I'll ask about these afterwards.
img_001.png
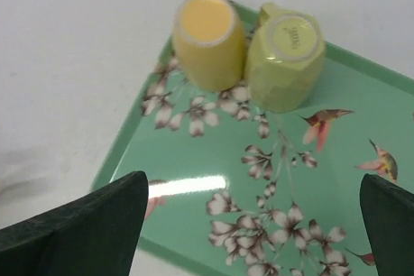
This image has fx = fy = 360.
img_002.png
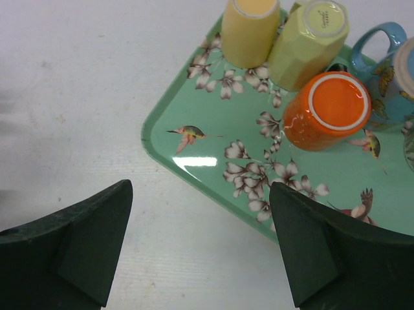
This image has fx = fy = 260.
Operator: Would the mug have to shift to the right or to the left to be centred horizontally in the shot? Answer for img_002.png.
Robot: Left
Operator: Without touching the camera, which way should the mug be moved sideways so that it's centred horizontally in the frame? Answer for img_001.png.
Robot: Left
